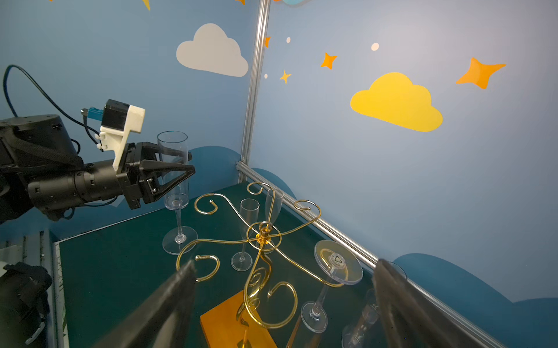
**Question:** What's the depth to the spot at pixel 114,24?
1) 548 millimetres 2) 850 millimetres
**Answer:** 1)

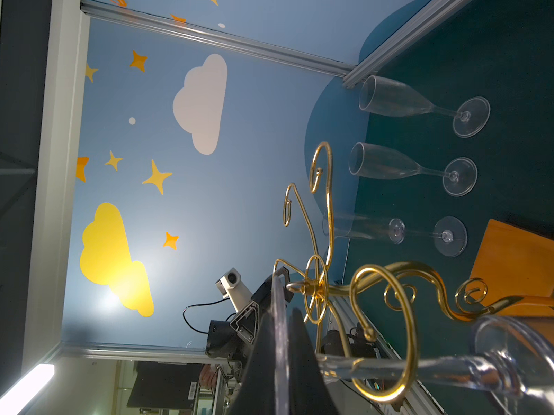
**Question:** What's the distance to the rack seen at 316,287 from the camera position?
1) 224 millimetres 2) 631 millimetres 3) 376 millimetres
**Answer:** 1)

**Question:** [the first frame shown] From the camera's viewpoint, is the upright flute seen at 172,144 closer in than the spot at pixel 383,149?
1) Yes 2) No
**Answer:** 1)

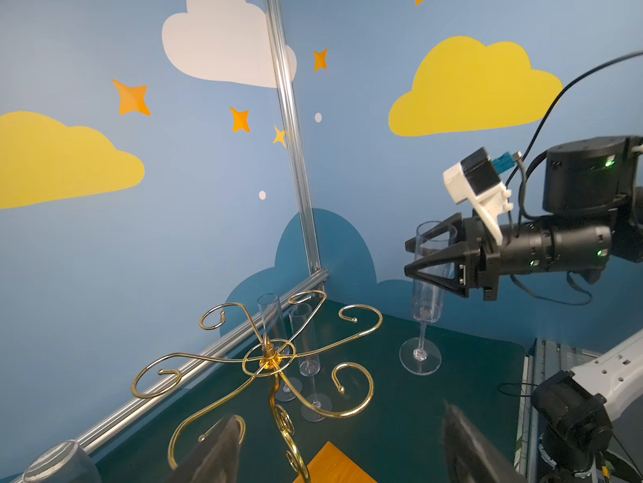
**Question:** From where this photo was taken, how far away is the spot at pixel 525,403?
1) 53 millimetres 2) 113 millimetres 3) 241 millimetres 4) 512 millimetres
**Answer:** 4)

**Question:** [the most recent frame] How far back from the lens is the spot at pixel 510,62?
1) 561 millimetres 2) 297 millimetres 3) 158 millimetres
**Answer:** 1)

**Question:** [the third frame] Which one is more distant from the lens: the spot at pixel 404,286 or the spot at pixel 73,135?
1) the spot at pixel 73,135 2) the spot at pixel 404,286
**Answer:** 2)

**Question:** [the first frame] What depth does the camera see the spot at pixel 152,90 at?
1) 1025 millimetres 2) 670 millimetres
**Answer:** 2)

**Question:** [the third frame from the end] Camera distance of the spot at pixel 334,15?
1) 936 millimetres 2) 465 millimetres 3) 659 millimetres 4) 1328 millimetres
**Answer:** 3)

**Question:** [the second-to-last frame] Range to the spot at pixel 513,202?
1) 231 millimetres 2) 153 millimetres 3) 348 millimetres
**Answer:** 3)

